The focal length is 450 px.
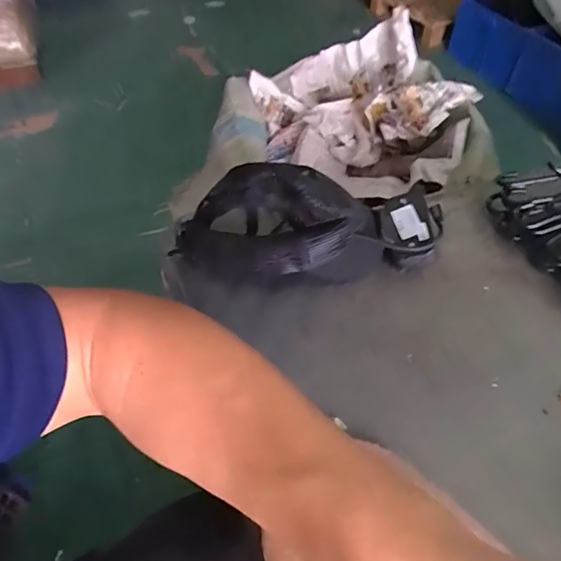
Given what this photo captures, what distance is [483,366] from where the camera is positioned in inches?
17.18

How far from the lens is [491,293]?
0.50m

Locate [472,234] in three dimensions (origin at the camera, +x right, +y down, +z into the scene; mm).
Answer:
(240, -58, 556)

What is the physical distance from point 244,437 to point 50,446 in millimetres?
1004

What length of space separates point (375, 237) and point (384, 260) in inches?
1.24

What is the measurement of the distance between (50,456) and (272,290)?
840mm

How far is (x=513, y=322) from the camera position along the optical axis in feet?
1.55

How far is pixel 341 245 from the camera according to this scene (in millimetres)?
478

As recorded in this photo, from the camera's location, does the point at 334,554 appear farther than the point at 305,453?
No

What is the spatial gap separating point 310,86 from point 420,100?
1.090 feet

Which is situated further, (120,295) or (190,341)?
(120,295)

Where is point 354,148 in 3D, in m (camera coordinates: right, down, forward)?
(0.152, -0.269, 0.911)

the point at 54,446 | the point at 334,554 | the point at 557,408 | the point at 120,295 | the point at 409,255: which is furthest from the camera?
the point at 54,446

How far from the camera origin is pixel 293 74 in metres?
1.04

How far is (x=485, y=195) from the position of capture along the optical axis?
59.8 cm

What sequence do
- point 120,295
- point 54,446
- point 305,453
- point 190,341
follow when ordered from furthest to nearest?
1. point 54,446
2. point 120,295
3. point 190,341
4. point 305,453

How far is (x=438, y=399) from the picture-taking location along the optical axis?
423 millimetres

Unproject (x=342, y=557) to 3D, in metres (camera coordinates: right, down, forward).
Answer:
(0.022, 0.099, 0.160)

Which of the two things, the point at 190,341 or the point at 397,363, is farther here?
the point at 397,363

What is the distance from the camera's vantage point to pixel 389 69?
1060 mm

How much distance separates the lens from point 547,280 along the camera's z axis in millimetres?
516

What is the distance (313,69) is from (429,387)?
34.63 inches

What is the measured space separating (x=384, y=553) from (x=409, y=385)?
0.29 meters
